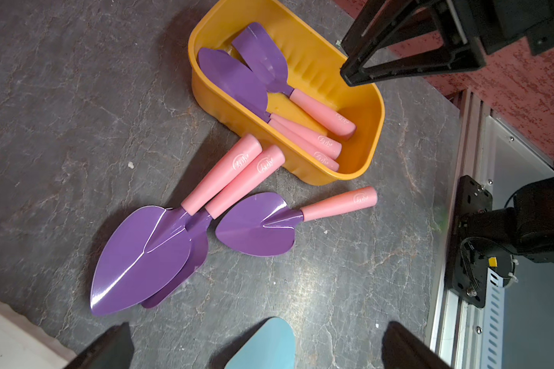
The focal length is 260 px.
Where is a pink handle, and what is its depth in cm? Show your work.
Position in the image: (219, 173)
Endpoints: (185, 210), (256, 139)
Size in the image = sqrt((256 - 185)^2 + (210 - 139)^2) = 100 px
Real size: about 10.1 cm
Distance from the camera = focal length * real size / size in the image = 260 * 10.1 / 100 = 26.3 cm
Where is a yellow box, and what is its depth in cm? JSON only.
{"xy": [204, 96], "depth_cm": 29.2}
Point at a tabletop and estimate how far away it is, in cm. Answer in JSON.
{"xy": [7, 99], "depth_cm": 25.9}
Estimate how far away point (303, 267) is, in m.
0.318
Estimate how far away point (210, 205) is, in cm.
27.7
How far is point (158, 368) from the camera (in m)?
0.241
